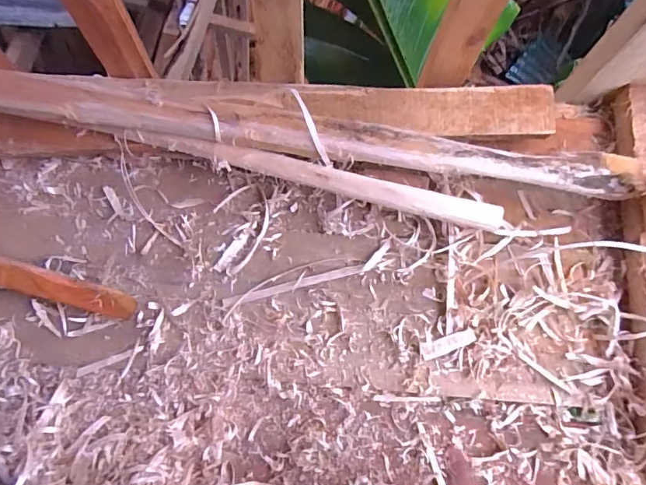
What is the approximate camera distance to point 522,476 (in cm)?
49.8

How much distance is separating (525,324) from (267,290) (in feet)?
0.983

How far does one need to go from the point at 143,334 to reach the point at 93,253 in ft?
0.395

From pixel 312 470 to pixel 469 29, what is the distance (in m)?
0.490

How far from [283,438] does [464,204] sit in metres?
0.327

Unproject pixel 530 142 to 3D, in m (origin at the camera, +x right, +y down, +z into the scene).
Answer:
(0.258, -0.124, 0.587)

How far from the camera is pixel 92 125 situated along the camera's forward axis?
1.722 feet

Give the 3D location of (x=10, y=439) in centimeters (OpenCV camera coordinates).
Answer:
(-32.0, 20.1, 46.8)

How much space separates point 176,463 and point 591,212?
1.820ft

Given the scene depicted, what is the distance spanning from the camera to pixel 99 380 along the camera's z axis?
51.5cm

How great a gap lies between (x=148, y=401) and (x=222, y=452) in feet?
0.324

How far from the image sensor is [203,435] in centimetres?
49.2

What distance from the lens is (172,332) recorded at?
1.747ft

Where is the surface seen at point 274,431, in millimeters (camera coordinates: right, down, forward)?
(-53, 207, 510)

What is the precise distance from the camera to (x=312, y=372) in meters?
0.518

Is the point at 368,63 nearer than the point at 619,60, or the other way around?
the point at 619,60

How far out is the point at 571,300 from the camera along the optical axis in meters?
0.538

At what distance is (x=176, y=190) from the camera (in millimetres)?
581

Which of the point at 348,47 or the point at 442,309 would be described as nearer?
the point at 442,309

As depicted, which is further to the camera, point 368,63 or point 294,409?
point 368,63

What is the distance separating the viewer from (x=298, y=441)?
50.0 cm
